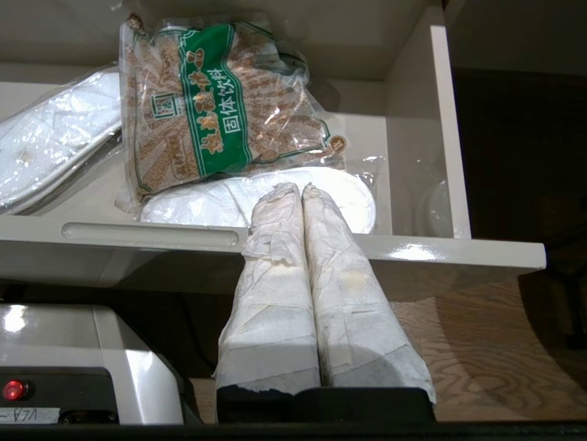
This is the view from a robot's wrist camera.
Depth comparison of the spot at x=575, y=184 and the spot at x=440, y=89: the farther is the spot at x=575, y=184.
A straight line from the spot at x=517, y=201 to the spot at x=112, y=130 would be 961 mm long.
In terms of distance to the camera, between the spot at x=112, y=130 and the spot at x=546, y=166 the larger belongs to the spot at x=546, y=166.
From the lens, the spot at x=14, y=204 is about 424 mm away.
